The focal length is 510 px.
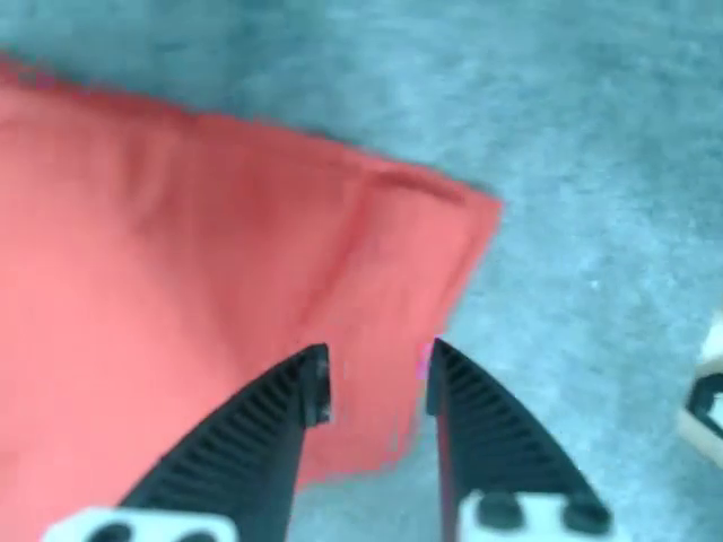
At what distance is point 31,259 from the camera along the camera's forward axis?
19.0cm

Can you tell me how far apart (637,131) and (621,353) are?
0.079 meters

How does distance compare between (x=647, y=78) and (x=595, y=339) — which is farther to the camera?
(x=595, y=339)

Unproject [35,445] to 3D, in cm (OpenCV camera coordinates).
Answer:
(-13.7, 7.3, 21.6)

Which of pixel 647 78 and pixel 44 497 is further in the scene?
pixel 44 497

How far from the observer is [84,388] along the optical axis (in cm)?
20.6

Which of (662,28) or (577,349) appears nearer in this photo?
(662,28)

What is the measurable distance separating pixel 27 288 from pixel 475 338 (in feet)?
0.555

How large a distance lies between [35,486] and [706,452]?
27.7 cm

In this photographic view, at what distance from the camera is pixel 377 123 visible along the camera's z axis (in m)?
0.169

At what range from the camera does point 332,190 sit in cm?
17.7

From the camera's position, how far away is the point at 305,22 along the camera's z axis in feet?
0.530

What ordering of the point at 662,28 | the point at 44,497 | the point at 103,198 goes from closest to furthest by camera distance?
the point at 662,28, the point at 103,198, the point at 44,497

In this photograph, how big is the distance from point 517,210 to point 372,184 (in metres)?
0.051

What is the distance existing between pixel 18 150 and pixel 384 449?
17.4 cm

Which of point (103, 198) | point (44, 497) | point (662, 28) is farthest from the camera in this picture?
point (44, 497)

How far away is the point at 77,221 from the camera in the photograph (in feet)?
0.605

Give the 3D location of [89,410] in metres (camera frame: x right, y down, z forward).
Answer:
(-0.110, 0.056, 0.209)

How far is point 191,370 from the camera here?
191mm

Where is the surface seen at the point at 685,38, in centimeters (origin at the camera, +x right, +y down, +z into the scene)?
(10.0, -7.1, 15.6)

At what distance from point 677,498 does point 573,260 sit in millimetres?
110

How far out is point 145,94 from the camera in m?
0.171

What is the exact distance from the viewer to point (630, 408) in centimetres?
19.3
